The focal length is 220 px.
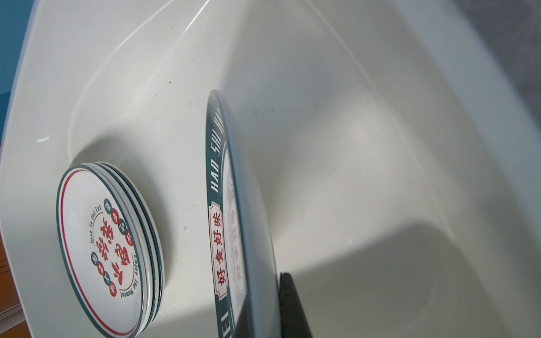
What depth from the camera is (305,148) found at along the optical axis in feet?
0.503

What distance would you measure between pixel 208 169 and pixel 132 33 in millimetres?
121

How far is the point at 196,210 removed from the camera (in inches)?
8.80

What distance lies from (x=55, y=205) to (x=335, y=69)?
406 millimetres

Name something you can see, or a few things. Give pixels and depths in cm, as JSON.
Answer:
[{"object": "bin floor", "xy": [372, 139], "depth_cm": 13.2}]

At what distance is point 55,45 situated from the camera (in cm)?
16.1

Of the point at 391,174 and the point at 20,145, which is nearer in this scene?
the point at 391,174

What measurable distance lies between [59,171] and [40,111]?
11.4 cm

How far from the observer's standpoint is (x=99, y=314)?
0.968 ft

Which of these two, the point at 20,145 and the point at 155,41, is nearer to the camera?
the point at 155,41

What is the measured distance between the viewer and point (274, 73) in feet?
0.511

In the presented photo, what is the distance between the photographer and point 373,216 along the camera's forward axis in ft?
0.461

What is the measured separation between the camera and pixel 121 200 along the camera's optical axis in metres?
0.218

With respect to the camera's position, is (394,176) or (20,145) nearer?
(394,176)

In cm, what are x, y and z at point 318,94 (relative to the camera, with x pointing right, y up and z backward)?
(3.1, 4.6, -14.3)

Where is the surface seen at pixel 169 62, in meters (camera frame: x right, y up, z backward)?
(-0.093, 0.093, -0.201)

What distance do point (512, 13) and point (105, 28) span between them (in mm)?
251

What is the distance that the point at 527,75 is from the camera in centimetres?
10.3
